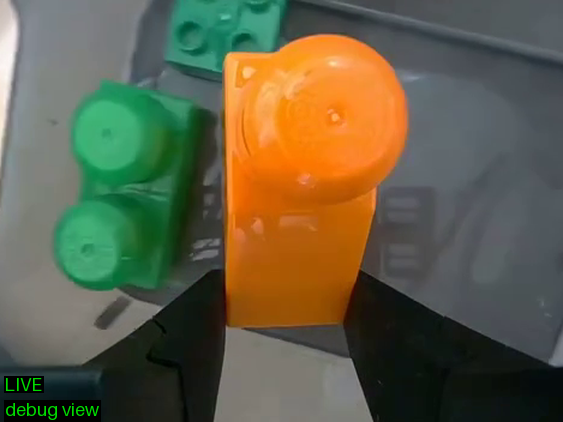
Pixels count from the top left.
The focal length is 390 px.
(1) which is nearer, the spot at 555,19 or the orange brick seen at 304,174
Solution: The orange brick seen at 304,174 is nearer the lens.
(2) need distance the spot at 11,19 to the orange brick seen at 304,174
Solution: It's about 0.136 m.
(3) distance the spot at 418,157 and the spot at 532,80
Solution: About 0.043 m, straight-line.
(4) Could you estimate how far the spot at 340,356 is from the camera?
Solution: I'd say 0.151 m.
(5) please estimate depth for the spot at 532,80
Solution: 0.136 m, roughly.
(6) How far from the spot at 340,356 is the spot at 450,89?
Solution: Straight line: 0.104 m.
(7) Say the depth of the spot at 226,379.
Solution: Around 0.152 m.
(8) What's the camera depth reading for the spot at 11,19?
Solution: Roughly 0.130 m.
